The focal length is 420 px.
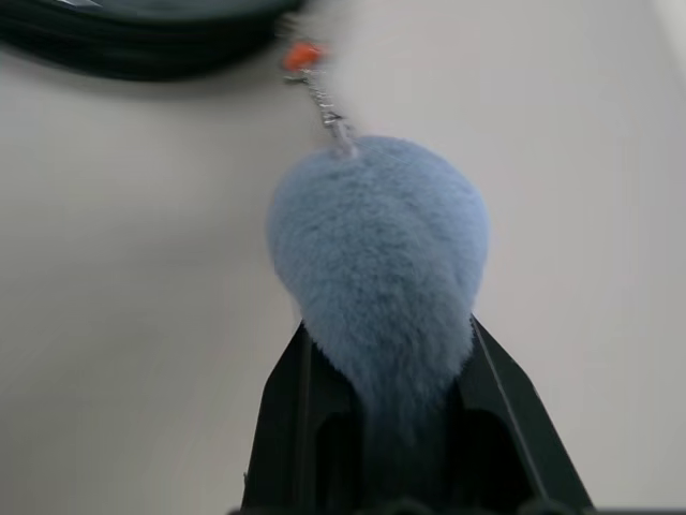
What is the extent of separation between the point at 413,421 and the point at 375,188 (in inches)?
1.43

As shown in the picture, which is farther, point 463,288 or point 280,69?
point 280,69

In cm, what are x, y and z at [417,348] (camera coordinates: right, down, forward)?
(1.2, 1.3, 6.2)

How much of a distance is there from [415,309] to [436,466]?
0.079 ft

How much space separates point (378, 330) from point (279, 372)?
0.056 ft

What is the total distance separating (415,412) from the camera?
0.06 meters

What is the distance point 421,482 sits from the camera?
63mm

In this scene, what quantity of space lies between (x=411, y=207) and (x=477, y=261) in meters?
0.01

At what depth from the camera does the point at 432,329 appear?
0.205 ft

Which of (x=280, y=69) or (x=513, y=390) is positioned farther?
(x=280, y=69)

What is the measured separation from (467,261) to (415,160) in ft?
0.06

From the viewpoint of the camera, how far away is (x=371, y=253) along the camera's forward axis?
0.209 ft

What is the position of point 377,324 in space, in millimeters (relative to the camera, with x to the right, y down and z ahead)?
(6, 10, 62)

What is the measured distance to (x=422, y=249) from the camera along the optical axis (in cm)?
6.5

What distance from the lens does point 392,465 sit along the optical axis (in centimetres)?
6.3

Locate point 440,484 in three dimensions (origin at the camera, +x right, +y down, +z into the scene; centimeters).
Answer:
(1.6, 3.5, 6.4)

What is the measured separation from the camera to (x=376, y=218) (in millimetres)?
66

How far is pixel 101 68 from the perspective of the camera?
0.489 feet

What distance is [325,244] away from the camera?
66 millimetres

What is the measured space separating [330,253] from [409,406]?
25mm

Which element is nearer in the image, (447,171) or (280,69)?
(447,171)
